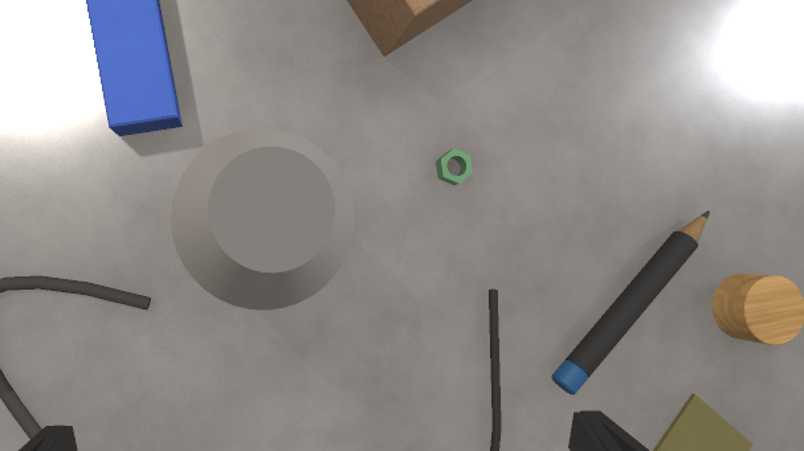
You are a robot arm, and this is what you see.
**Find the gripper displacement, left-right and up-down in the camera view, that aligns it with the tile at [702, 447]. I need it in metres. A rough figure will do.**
Move the gripper 0.21 m to the right and 0.14 m down.

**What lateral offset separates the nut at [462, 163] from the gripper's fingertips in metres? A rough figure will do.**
For the nut at [462, 163]: 0.08 m to the right.

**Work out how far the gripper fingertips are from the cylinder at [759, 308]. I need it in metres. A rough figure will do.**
Approximately 0.30 m.

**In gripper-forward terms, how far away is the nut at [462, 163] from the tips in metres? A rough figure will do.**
About 0.20 m.

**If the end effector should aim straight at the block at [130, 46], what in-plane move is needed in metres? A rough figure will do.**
You'd go 0.08 m to the left and 0.07 m up.

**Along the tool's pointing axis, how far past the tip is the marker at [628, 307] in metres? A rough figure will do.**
0.17 m forward.

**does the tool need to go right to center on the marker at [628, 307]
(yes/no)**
Yes.

